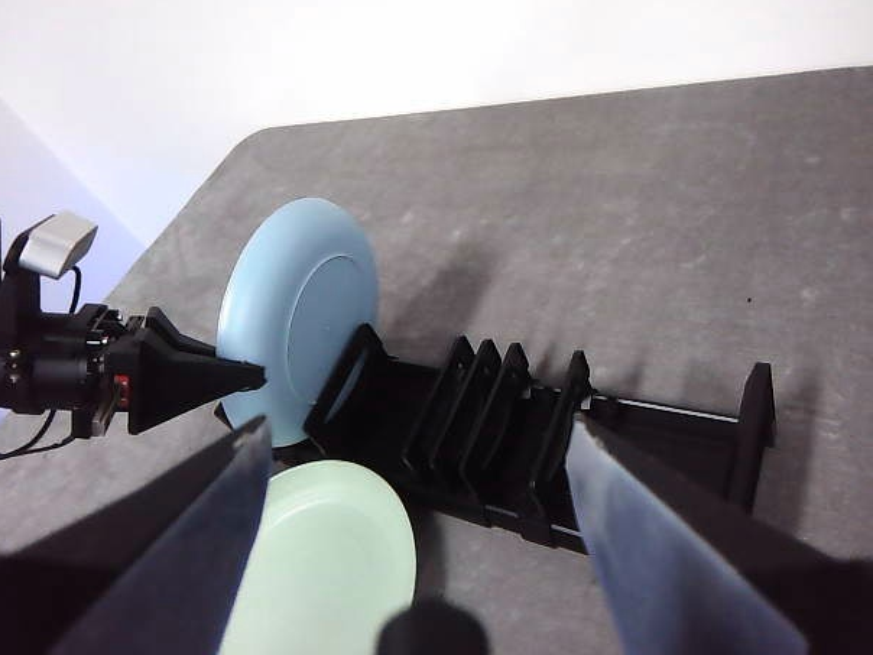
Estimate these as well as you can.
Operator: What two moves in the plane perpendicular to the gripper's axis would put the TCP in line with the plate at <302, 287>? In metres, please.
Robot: left 0.086, then down 0.087
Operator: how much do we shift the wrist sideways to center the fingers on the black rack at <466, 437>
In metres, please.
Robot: right 0.031
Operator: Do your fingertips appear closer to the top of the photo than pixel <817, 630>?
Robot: yes
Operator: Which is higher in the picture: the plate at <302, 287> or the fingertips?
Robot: the plate at <302, 287>
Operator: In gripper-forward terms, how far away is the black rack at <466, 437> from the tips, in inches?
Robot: 10.4
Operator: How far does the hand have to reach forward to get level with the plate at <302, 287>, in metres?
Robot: 0.334
